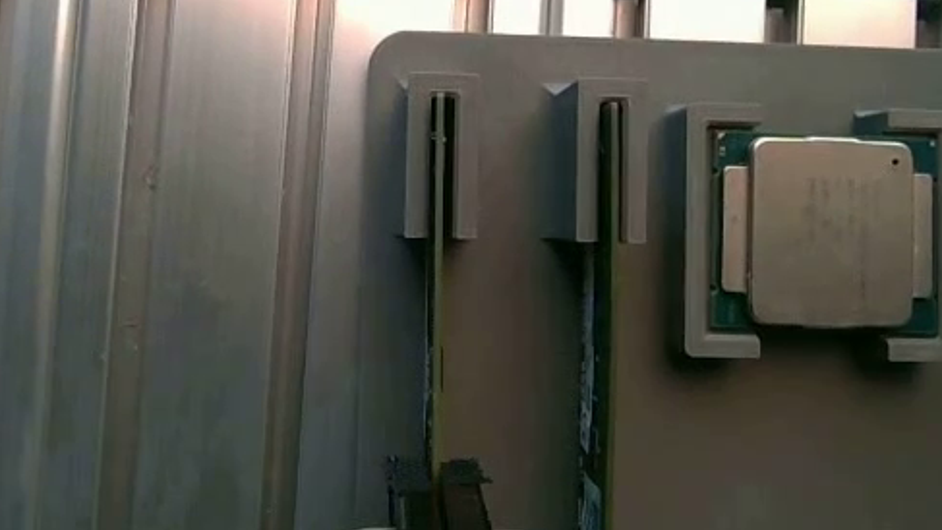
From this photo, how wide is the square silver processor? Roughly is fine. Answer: approx. 38 millimeters
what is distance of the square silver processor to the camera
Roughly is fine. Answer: approx. 170 millimeters
